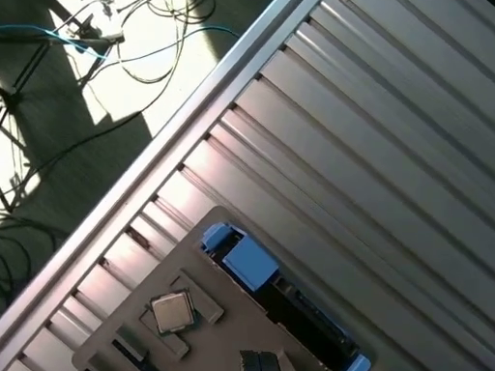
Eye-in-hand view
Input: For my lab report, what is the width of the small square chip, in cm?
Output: About 3.5 centimetres across.
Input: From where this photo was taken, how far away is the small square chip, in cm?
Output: Close to 35.1 centimetres.
